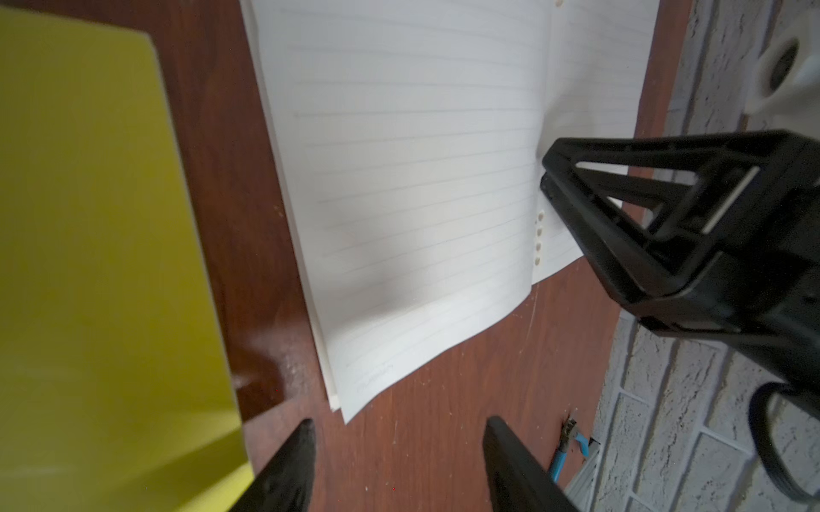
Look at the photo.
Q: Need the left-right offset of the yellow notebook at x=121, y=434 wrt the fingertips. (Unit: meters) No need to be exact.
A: 0.07 m to the left
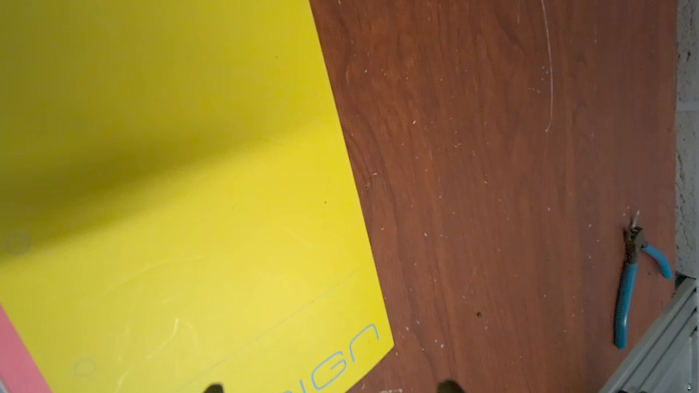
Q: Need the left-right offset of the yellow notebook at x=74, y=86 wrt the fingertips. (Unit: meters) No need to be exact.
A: 0.09 m to the left
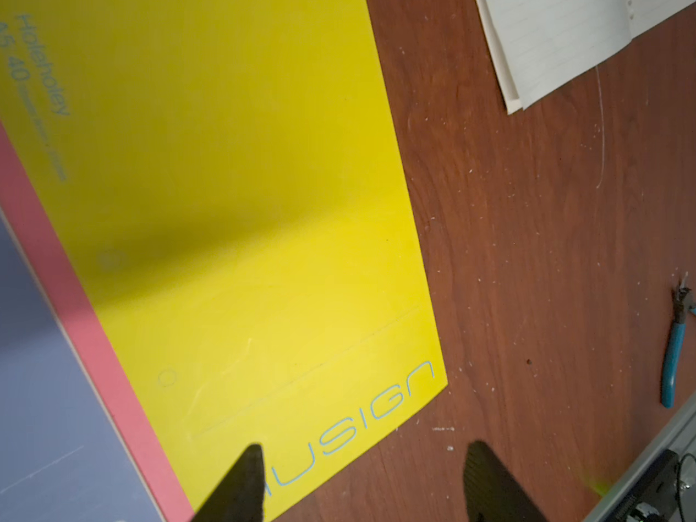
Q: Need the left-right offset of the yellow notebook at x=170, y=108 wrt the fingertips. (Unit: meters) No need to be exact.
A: 0.07 m to the left
